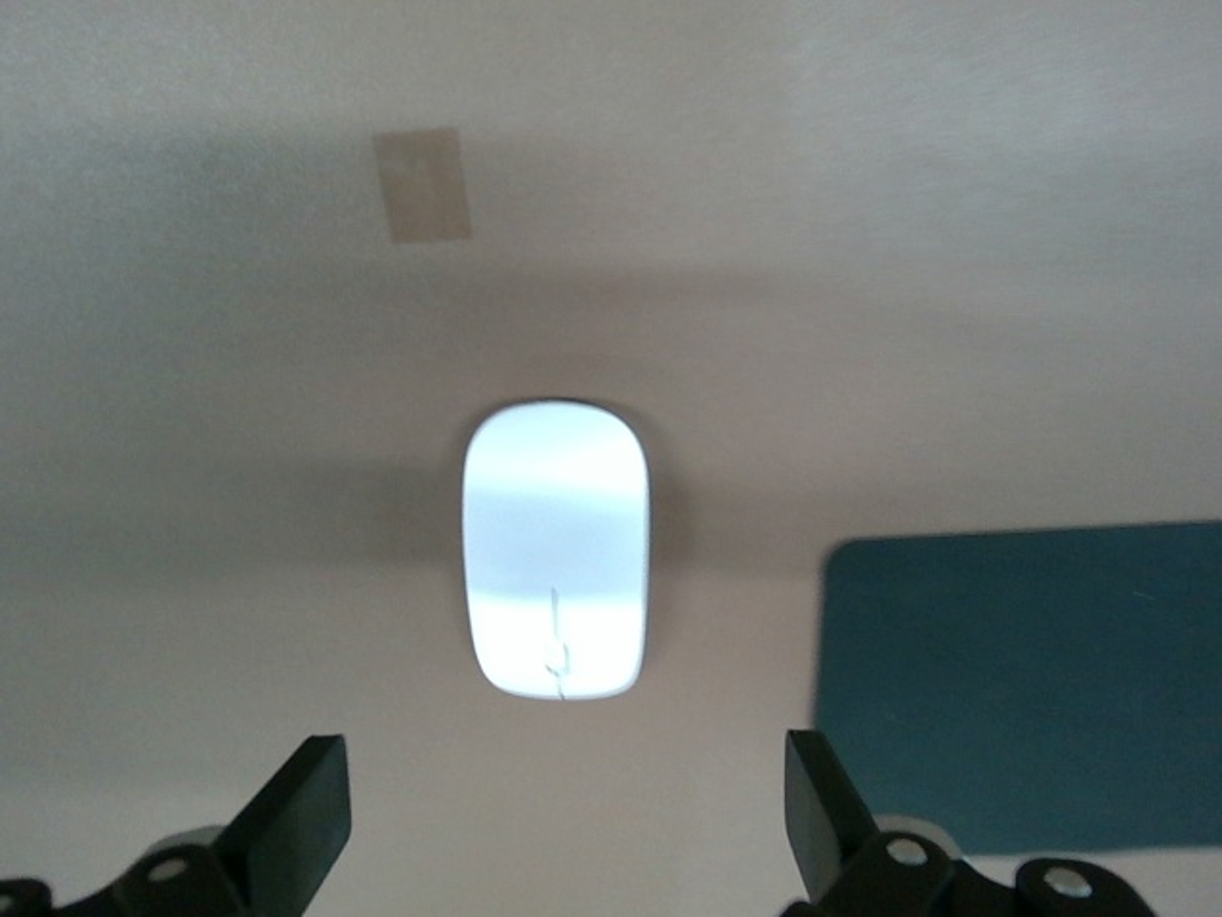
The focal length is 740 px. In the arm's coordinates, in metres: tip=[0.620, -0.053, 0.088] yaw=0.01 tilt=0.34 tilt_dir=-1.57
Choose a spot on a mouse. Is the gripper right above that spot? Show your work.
Mouse: pixel (556, 583)
Where the gripper would land: (585, 548)
Offset right in the image ≈ -0.010 m
Offset up in the image ≈ -0.013 m
Image right, in the arm's axes = (cos(yaw), sin(yaw)) = (cos(0.01), sin(0.01)) = (1.000, 0.010)
Image up, in the arm's axes = (-sin(yaw), cos(yaw)) = (-0.010, 1.000)
Move = offset right × image right + offset up × image up = -0.010 × (1.000, 0.010) + (-0.013) × (-0.010, 1.000) = (-0.010, -0.013) m
New position = tip + move = (0.620, -0.053) + (-0.010, -0.013) = (0.610, -0.066) m
Length of the move = √((-0.010)² + (-0.013)²) = 0.016 m
Lined up (within 0.02 m)? 0.016 < 0.02, so yes
